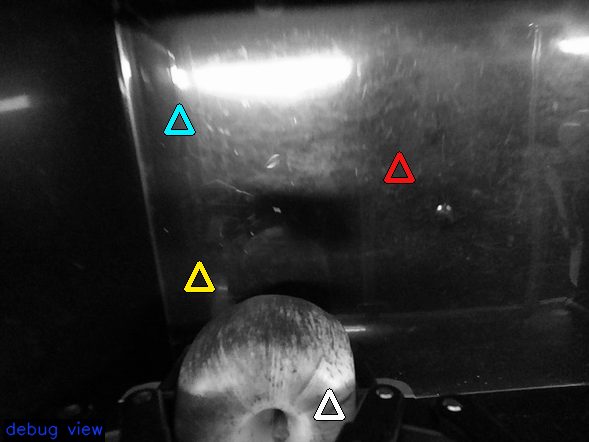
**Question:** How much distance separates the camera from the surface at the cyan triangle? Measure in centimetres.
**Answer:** 16.6

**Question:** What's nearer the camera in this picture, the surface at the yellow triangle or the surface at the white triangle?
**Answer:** surface at the white triangle

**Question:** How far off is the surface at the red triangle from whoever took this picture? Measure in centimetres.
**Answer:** 17.3

